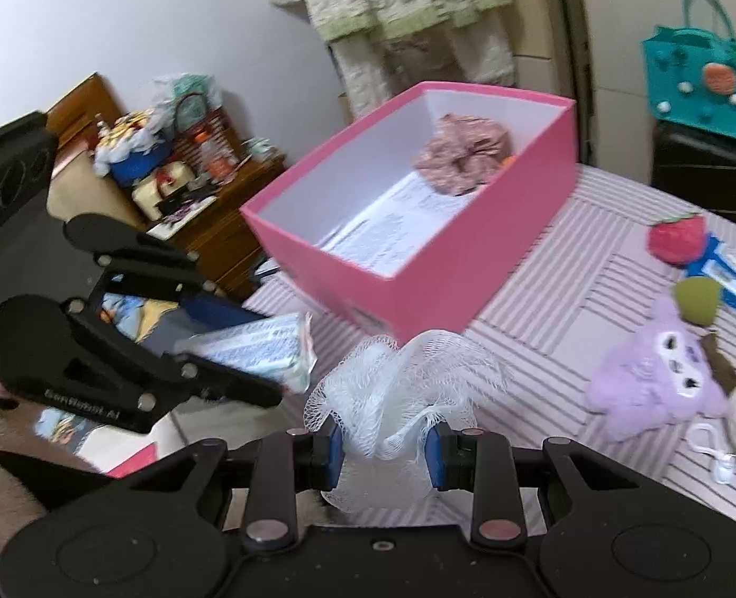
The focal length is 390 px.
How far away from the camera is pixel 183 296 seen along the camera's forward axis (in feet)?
0.67

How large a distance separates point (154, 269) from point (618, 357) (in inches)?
11.76

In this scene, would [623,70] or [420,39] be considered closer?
[623,70]

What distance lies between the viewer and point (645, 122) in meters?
0.81

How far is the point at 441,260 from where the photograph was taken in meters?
0.26

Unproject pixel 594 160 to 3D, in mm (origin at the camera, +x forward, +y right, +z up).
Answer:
(1034, 697, 447)

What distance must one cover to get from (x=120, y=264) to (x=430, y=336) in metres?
0.16

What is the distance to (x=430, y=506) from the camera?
243 mm

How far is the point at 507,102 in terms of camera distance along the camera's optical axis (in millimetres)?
380

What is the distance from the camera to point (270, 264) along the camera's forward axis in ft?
3.62

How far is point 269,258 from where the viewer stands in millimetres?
1195

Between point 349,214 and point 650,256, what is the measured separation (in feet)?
1.09

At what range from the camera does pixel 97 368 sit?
0.425 ft

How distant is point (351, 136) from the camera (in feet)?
1.36

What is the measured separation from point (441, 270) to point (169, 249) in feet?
0.58

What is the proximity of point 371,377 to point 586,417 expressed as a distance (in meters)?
0.20

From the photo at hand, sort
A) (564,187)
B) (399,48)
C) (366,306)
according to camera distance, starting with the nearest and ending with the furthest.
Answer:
(366,306)
(564,187)
(399,48)

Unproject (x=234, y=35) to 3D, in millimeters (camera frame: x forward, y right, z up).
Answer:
(1136, -484, 959)

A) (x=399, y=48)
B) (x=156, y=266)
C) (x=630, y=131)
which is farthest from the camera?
(x=399, y=48)

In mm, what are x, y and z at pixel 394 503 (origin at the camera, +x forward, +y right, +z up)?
(134, 10, -77)

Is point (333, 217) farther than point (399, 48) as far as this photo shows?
No

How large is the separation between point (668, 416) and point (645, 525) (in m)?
0.22

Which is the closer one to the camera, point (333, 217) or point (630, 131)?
point (333, 217)
